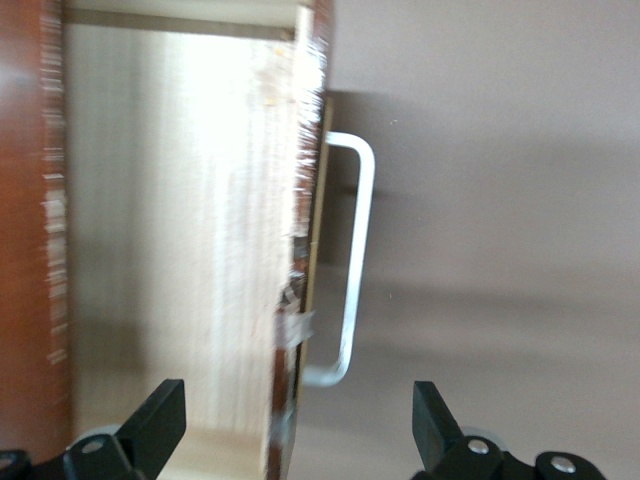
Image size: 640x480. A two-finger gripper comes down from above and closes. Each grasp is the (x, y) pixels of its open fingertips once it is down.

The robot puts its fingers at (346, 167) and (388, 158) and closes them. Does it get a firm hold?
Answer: Yes

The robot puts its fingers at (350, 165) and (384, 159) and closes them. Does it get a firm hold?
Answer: Yes

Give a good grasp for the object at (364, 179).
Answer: [[354, 167], [381, 162]]

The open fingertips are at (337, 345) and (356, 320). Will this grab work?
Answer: Yes

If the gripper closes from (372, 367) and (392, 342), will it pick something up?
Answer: No

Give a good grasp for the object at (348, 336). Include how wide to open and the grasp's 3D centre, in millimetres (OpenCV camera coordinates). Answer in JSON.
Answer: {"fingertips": [[331, 329], [362, 330]], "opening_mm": 32, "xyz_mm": [25, 88, 401]}

